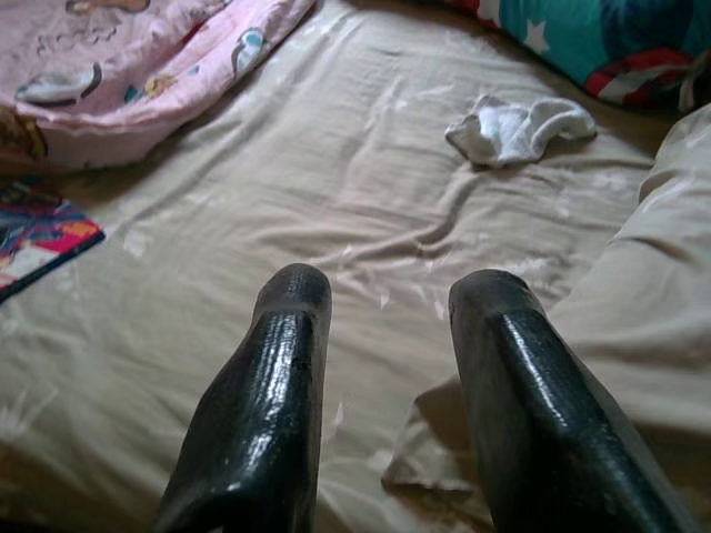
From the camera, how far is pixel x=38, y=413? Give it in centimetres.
The depth is 37.9 centimetres.
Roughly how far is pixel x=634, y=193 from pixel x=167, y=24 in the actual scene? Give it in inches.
Looks like 32.7 inches.
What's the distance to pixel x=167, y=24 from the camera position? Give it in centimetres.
Somewhere near 81.9 centimetres.
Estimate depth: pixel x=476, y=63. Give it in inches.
31.3 inches from the camera.
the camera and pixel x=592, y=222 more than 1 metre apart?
no
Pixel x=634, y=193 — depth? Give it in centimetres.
Roughly 57.4 centimetres from the viewpoint.
